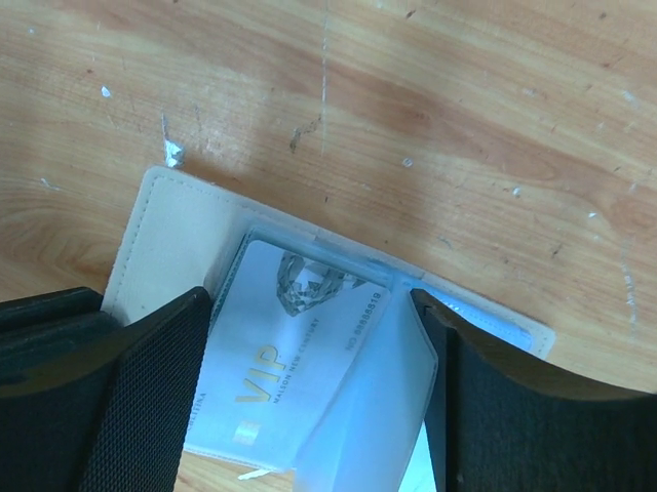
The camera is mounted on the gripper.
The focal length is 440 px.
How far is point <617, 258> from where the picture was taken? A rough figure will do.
16 cm.
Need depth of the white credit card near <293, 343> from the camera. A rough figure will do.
16 cm.
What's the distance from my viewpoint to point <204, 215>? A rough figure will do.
14 cm.
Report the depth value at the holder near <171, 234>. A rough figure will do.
14 cm.
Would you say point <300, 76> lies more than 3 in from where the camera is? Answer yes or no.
Yes.
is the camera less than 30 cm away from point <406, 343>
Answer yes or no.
Yes.
